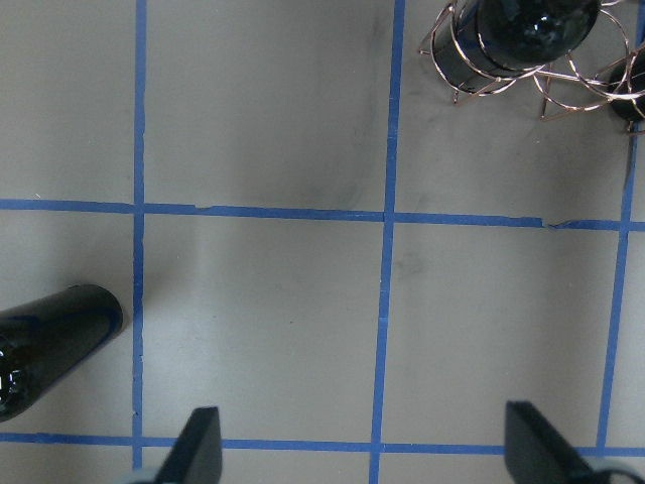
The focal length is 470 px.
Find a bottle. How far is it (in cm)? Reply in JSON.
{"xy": [50, 333], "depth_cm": 34.3}
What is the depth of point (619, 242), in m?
0.47
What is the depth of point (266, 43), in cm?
43.9
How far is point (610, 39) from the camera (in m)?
0.45
